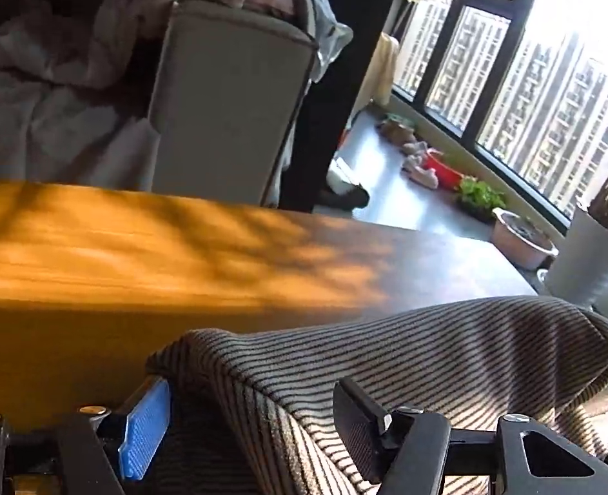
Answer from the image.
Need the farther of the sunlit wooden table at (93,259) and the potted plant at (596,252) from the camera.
The potted plant
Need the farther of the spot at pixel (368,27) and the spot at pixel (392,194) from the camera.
The spot at pixel (392,194)
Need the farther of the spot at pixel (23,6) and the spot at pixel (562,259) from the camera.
The spot at pixel (562,259)
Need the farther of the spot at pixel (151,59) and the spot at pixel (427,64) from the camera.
The spot at pixel (427,64)
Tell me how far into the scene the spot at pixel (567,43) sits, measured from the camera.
7.5 feet
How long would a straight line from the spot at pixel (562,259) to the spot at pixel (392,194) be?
2.8 feet
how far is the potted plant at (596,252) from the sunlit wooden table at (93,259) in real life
6.1 feet
